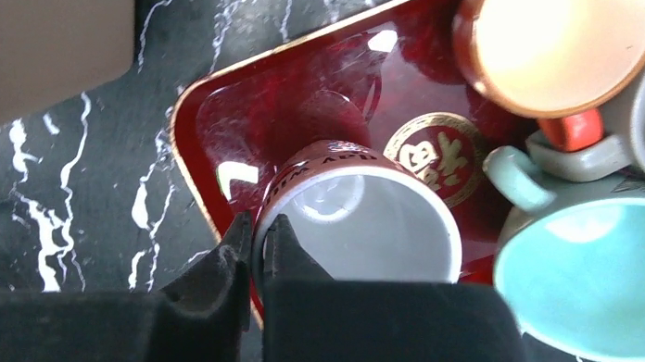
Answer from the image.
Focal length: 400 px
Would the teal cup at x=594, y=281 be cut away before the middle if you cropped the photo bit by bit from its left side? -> no
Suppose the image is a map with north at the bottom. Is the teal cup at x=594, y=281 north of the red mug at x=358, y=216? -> yes
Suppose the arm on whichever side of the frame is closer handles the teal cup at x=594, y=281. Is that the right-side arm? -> yes
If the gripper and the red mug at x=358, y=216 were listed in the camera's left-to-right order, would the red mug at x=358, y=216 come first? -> no
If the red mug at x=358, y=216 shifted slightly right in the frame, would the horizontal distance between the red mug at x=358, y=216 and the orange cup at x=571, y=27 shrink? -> yes
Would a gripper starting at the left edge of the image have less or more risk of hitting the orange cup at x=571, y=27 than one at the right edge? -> less
